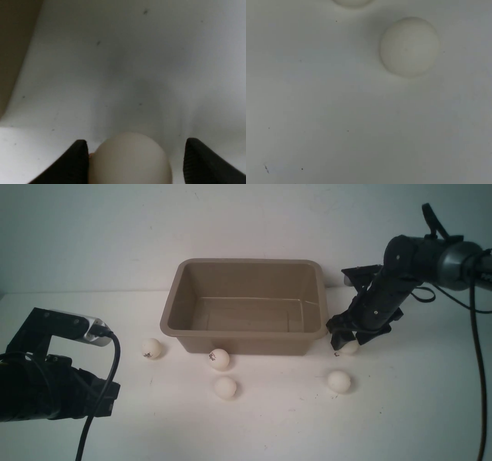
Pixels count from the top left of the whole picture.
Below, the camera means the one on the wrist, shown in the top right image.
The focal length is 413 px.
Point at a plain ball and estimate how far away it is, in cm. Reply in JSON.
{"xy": [409, 47], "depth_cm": 27.4}
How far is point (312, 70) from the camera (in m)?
0.29
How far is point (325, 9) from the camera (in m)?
0.31
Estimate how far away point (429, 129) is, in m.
0.29
